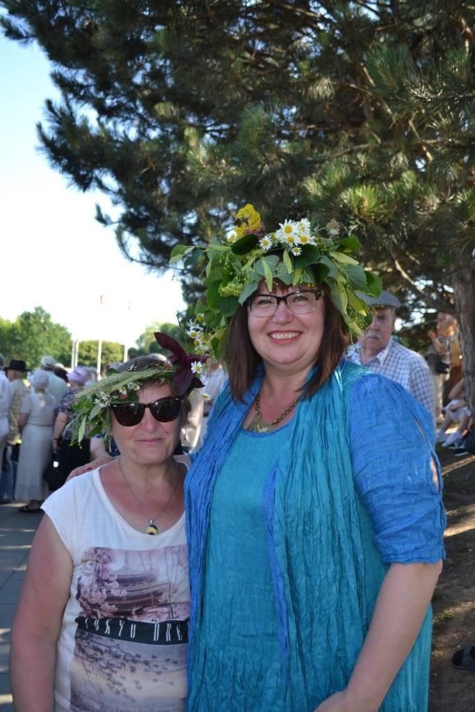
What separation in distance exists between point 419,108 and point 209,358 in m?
3.59

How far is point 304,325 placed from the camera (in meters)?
1.96

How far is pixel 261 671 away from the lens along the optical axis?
1.80 metres

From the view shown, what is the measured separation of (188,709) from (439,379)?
1206cm

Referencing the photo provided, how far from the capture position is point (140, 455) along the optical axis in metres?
2.13

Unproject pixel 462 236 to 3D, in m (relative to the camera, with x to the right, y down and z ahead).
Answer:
(1.63, -0.86, 5.57)

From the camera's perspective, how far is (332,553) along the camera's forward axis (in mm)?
1705

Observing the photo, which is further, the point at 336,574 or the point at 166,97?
the point at 166,97

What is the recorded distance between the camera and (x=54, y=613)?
1.96 meters

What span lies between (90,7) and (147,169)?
2594 millimetres

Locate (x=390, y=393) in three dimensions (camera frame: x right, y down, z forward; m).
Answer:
(0.35, 0.08, 1.75)

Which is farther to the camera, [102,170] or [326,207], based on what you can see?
[102,170]

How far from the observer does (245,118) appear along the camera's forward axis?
671 centimetres

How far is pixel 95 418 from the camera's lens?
225cm

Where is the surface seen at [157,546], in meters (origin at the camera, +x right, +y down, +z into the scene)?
(-0.21, 0.50, 2.01)

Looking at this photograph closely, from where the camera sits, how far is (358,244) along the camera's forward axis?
2.04 m

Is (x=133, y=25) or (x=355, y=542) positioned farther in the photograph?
(x=133, y=25)

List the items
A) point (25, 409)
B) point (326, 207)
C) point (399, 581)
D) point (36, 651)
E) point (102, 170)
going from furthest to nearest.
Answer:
point (102, 170) → point (25, 409) → point (326, 207) → point (36, 651) → point (399, 581)

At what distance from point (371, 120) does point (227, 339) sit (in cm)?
540

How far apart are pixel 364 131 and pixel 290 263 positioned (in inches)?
257

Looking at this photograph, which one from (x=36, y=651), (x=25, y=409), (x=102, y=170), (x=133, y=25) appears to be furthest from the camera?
(x=102, y=170)

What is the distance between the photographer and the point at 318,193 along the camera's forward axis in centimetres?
575

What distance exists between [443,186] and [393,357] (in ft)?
6.74
